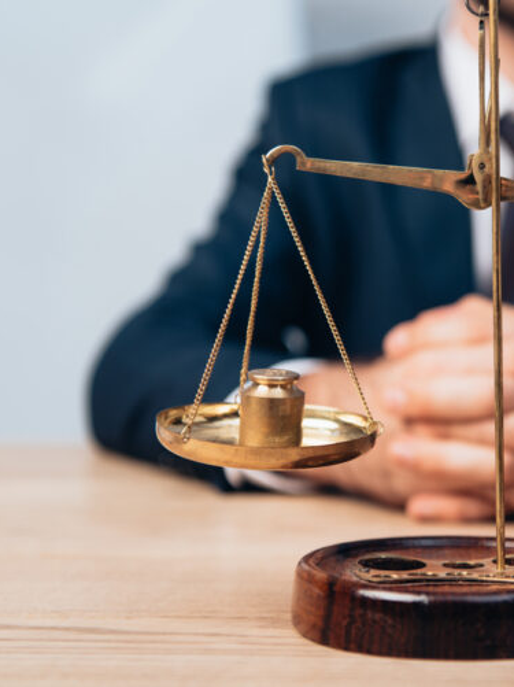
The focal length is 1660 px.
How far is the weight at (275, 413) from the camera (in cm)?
64.0
